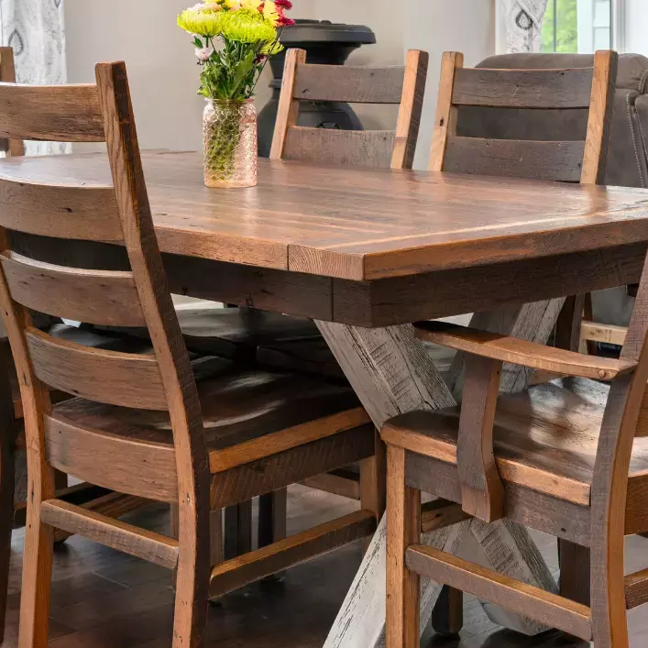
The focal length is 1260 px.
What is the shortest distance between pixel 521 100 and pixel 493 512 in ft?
3.83

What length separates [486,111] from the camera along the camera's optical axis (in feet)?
13.4

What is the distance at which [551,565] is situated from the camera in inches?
99.8

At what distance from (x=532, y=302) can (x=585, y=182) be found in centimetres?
61

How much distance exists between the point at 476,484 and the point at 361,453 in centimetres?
37

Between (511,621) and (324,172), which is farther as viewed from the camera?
(324,172)

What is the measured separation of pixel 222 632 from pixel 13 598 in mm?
452

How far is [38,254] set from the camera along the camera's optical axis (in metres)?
2.16

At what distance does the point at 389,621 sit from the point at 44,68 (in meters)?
3.27

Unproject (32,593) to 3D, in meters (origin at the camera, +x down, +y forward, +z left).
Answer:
(0.44, 2.05, 0.47)

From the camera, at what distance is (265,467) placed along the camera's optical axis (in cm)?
192

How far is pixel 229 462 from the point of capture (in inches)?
72.9

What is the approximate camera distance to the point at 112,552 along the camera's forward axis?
8.74 ft

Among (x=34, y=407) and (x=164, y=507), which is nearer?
(x=34, y=407)

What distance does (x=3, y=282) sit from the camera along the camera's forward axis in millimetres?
1970

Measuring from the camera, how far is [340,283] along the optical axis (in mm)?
1621

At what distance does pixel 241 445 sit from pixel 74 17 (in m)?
3.48

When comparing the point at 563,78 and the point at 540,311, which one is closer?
the point at 540,311

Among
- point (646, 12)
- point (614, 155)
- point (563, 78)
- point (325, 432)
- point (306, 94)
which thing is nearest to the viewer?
point (325, 432)

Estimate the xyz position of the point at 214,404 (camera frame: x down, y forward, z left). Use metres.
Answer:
(0.13, 2.02, 0.17)

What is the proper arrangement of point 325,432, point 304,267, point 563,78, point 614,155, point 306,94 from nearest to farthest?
point 304,267 < point 325,432 < point 563,78 < point 306,94 < point 614,155

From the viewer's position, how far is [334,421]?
2026 mm

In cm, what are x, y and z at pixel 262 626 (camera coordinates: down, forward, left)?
(54, 225, 11)
